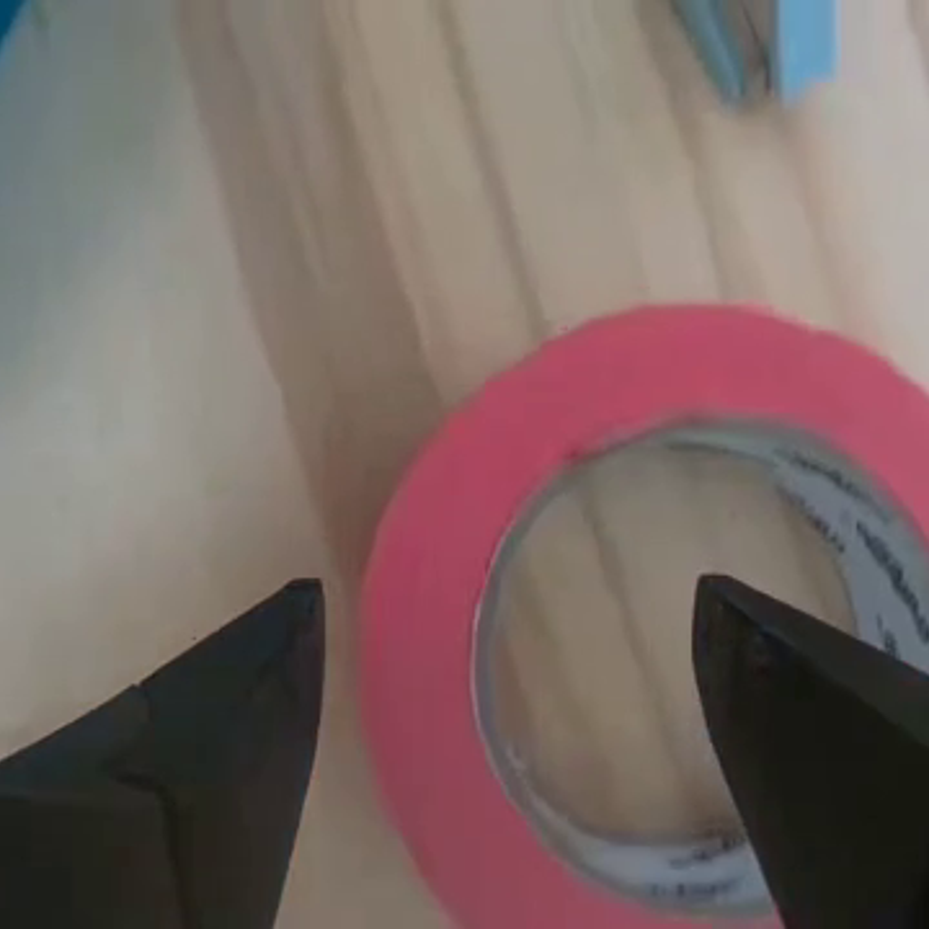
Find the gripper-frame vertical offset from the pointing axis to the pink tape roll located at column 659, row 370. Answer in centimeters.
2.3 centimeters up
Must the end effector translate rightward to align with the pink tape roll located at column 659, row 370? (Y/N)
Y
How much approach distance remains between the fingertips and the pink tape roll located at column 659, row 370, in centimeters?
3.7 centimeters
